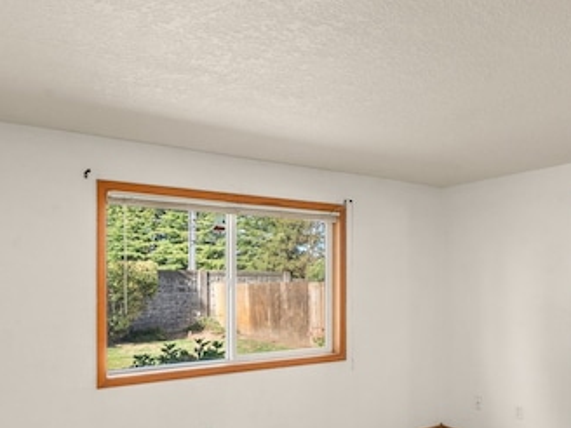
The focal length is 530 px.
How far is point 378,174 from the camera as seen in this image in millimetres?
4618

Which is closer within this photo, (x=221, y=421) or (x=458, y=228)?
(x=221, y=421)

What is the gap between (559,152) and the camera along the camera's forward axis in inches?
145

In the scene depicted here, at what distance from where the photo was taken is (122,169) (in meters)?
3.64

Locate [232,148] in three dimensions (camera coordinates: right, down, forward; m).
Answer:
(-0.35, -0.44, 3.83)

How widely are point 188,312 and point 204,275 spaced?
0.29 metres

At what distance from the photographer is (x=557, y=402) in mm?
3872

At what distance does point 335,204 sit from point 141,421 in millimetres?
2226

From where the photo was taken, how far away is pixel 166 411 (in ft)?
11.7

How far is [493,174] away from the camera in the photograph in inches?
176

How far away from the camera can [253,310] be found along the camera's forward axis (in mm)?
4169

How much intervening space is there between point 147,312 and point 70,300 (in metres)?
0.55

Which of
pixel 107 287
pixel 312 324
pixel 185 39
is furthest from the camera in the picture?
pixel 312 324

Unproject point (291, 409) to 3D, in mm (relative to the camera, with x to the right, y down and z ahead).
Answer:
(54, 1552, 4056)

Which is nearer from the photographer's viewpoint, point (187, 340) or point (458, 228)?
point (187, 340)

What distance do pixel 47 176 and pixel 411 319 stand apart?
3.17 meters

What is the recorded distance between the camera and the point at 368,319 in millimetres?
4552

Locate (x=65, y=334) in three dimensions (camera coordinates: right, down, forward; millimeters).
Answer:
(-1329, 755, 3347)

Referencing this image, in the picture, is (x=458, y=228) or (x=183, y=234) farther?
(x=458, y=228)

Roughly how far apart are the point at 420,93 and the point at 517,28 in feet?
2.35

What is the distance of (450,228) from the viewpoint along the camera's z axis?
16.5ft

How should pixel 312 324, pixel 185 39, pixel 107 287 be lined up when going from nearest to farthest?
pixel 185 39 < pixel 107 287 < pixel 312 324

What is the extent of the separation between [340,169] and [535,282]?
1.88 metres
